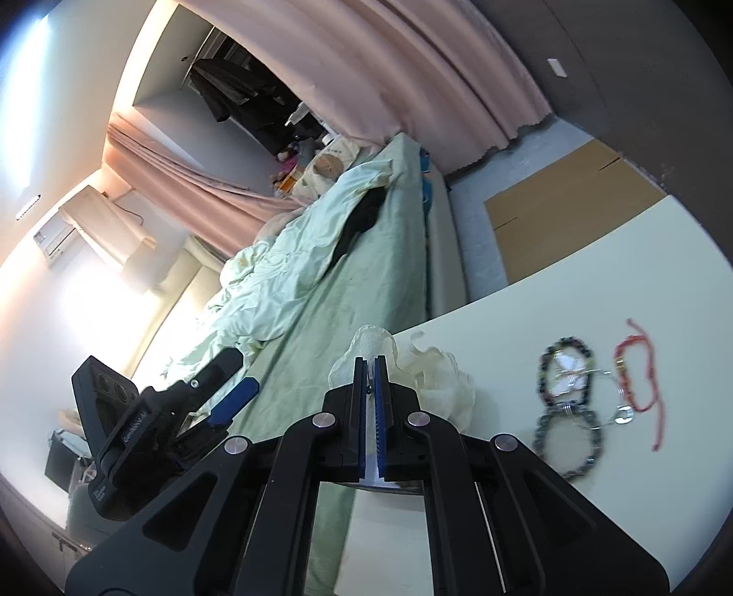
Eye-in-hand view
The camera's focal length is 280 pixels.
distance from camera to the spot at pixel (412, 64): 1.07 meters
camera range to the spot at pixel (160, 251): 1.98 meters
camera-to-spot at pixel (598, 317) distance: 0.19 meters
